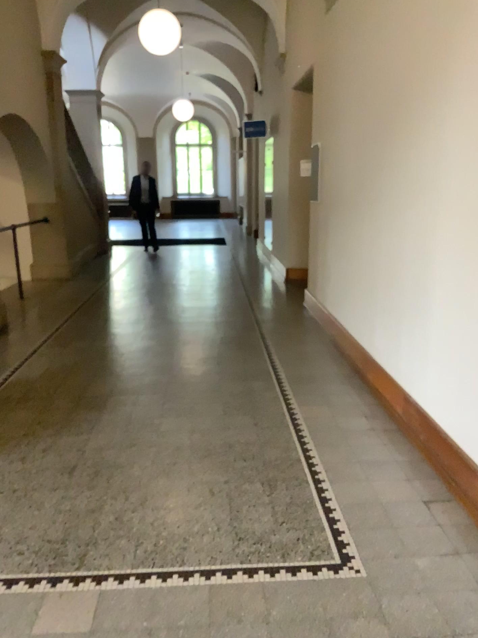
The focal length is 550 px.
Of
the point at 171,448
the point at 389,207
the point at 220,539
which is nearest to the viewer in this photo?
the point at 220,539

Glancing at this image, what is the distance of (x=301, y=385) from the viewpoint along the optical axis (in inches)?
157

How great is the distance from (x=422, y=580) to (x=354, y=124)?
3.18 metres

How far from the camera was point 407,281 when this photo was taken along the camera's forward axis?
120 inches

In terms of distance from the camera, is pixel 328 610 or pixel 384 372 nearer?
pixel 328 610

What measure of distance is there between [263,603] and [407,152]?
2.38 meters

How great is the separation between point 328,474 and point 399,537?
0.56 meters

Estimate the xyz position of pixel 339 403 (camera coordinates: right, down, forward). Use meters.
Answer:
(0.67, 0.56, 3.65)

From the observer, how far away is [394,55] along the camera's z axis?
3.18 metres

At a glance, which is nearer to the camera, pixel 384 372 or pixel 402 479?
pixel 402 479

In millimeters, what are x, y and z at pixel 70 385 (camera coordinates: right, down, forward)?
(-1235, 487, 4001)

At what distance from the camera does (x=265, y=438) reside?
3167 mm

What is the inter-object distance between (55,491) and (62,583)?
64cm

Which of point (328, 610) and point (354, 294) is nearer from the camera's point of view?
point (328, 610)

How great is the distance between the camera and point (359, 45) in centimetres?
388

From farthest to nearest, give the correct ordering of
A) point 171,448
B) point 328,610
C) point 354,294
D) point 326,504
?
point 354,294 → point 171,448 → point 326,504 → point 328,610

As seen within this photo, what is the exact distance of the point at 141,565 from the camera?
6.99ft

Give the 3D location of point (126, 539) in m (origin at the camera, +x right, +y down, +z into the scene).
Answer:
(-0.47, 0.92, 2.27)

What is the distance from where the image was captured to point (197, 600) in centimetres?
195

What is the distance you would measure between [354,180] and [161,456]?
2.50 m

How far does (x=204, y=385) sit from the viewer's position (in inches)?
157

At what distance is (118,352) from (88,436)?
5.33 ft

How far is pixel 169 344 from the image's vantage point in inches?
196
